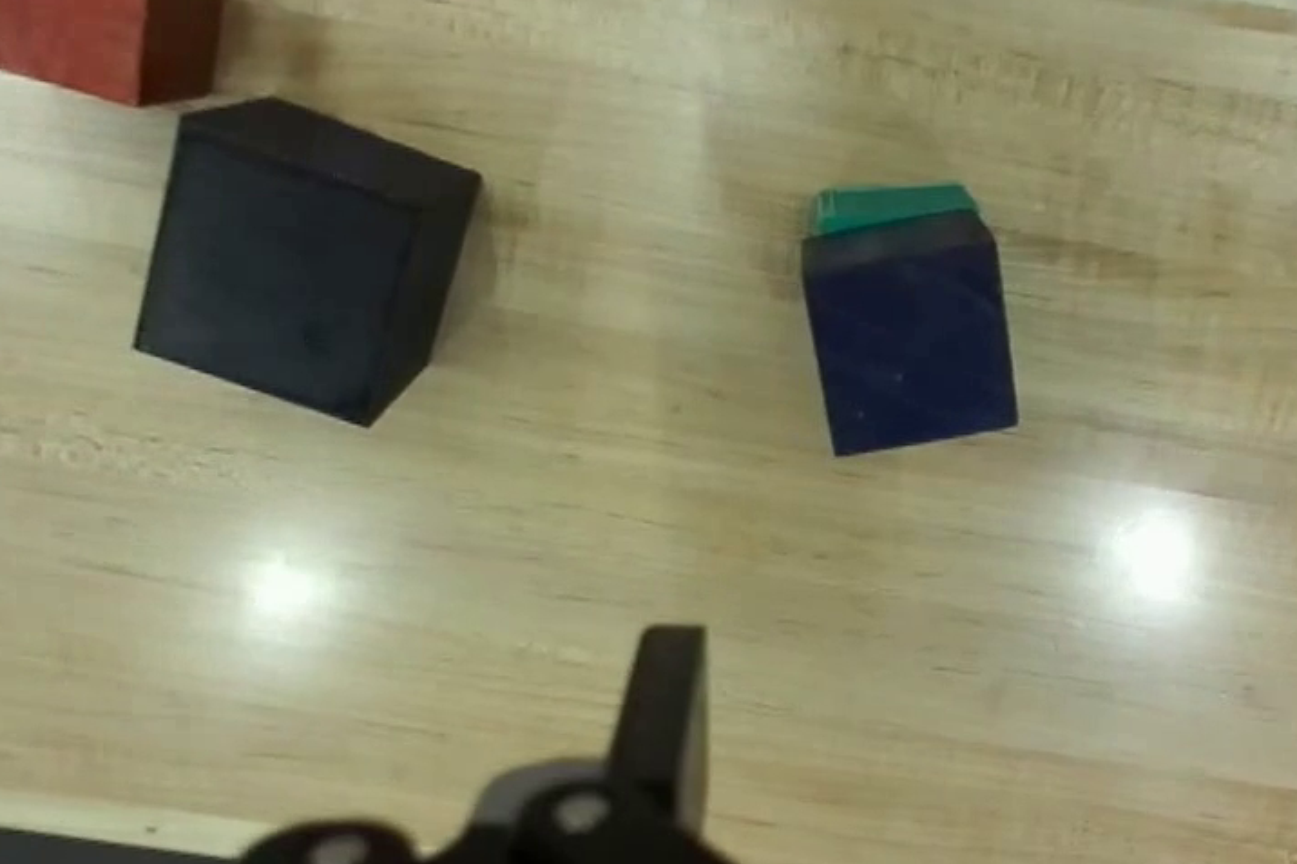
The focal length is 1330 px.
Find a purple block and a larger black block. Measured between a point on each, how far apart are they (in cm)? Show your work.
Purple block: at (915, 341), depth ≈ 33.4 cm
Larger black block: at (292, 267), depth ≈ 35.5 cm
Offset in the image plane ≈ 16.6 cm
Depth offset = 35.5 - 33.4 = 2.1 cm
Total distance = √(offset in the image plane² + depth offset²) = √(16.6² + 2.1²) = 16.7 cm
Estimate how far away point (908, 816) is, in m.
0.504
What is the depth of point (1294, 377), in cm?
44.2
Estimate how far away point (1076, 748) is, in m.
0.495
